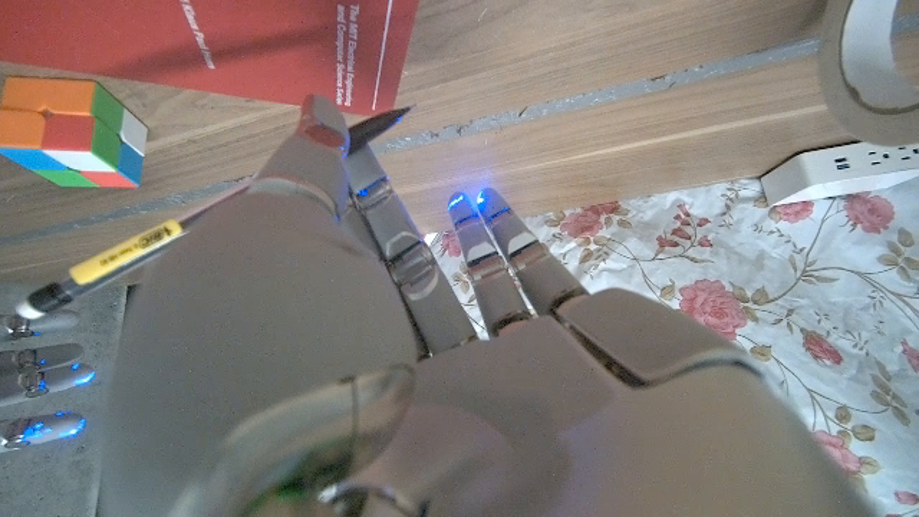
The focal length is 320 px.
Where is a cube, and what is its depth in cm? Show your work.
Pixel: (72, 129)
Endpoints: (68, 186), (76, 80)
Span in pixels = √((76 − 68)² + (186 − 80)²) = 106 px
Real span ≈ 7.3 cm
Depth = focal length × real span ÷ span in pixels = 320 × 7.3 ÷ 106 = 22.0 cm
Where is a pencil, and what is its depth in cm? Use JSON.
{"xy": [144, 247], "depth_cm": 11.7}
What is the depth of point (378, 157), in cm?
33.6
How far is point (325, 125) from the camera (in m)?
0.107
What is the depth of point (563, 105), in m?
0.287
